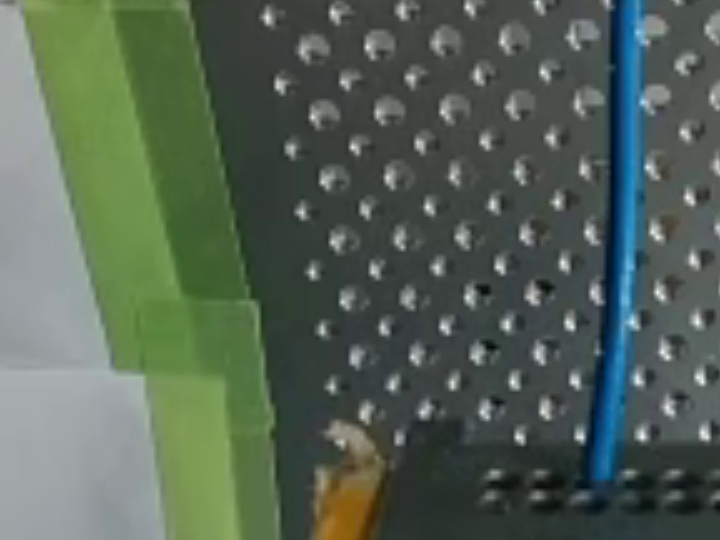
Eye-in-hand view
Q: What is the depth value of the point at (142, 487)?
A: 529 mm, roughly.
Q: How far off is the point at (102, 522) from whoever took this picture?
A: Somewhere near 540 mm.
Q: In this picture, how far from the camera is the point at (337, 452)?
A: I'd estimate 505 mm.
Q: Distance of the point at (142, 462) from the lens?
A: Depth: 525 mm.
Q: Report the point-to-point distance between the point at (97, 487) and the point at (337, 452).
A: It's about 87 mm.
